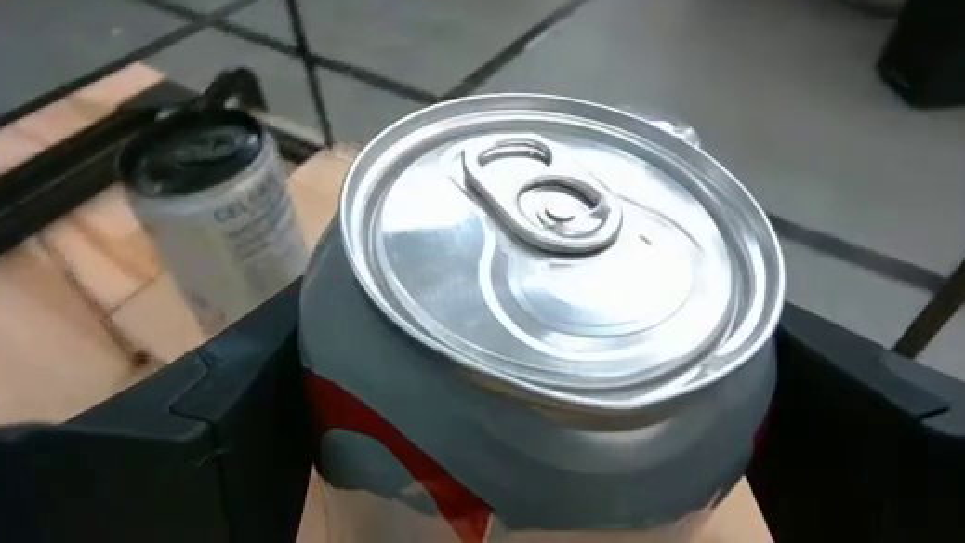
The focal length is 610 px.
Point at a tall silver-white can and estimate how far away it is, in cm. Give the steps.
Pixel: (218, 218)
Edge pixels: (156, 248), (288, 182)
Size in pixels = √((288 - 156)² + (248 - 182)²) = 148 px
Real size ≈ 5.3 cm
Depth = focal length · real size / size in pixels = 610 · 5.3 / 148 = 21.8 cm
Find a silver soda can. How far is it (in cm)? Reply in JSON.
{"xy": [547, 322], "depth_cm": 6.8}
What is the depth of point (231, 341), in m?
0.077
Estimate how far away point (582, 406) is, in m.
0.063
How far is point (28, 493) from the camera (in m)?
0.038
